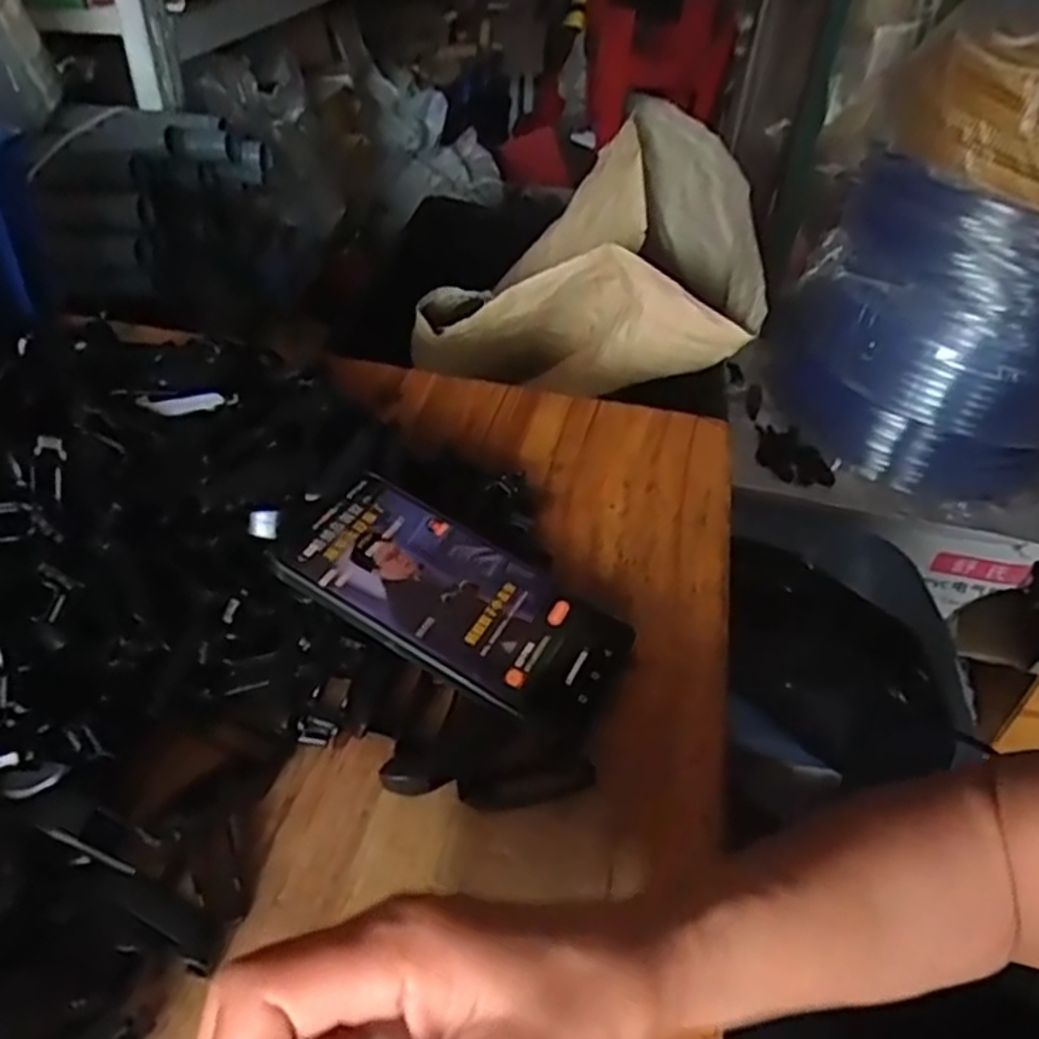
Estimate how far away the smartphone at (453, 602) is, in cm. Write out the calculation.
Opposite edges: (296, 516), (610, 694)
Actual size across the view ~ 17.2 cm
Size in the image = sqrt((610 - 296)**2 + (694 - 516)**2) = 361 px
Focal length ~ 830 px
Distance = focal length * actual size / size in the image = 830 * 17.2 / 361 = 39.5 cm
